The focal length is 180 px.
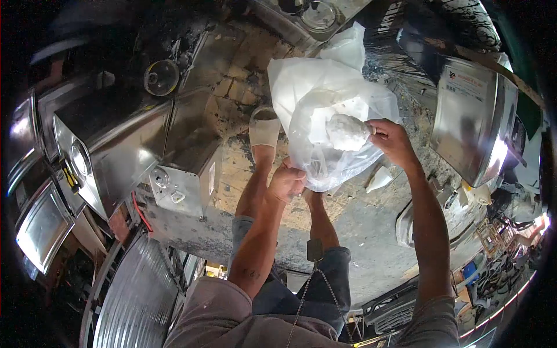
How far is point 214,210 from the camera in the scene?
104.9 centimetres

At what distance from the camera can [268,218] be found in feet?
1.28

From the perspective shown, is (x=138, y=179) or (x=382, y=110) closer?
(x=382, y=110)

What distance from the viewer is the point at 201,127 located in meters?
0.71

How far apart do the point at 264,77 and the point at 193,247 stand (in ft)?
4.66

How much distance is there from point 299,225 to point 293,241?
18.3cm

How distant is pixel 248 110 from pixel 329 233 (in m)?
0.61

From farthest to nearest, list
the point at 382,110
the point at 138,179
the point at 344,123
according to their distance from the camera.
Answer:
the point at 138,179 > the point at 382,110 > the point at 344,123

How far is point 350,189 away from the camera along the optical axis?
908 millimetres

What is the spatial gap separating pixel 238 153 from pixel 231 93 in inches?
11.14

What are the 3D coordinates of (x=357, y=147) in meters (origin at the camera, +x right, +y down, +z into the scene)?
(0.166, -0.054, 0.356)

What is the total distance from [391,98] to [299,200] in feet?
2.33

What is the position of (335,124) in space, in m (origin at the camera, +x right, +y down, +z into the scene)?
(0.117, -0.101, 0.360)

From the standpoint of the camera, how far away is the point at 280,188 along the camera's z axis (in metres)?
0.39

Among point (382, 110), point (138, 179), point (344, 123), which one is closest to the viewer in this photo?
point (344, 123)

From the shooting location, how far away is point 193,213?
0.66 meters

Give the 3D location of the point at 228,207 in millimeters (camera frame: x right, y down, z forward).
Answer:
(-305, 208, 1008)

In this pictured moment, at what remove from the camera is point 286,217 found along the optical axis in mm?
1072

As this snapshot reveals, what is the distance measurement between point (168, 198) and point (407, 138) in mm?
812

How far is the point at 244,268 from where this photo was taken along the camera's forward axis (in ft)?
1.13

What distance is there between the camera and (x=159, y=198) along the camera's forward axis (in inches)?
24.16
